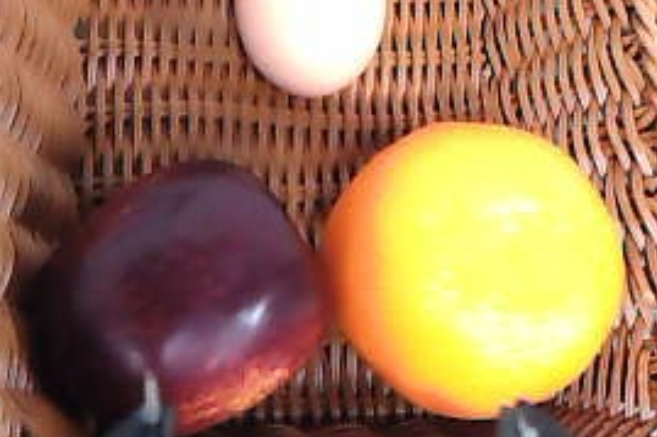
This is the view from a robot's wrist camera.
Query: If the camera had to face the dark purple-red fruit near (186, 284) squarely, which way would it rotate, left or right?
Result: left
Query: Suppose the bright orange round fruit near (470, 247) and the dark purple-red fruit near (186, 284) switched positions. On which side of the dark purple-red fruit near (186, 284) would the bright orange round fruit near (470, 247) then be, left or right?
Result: left
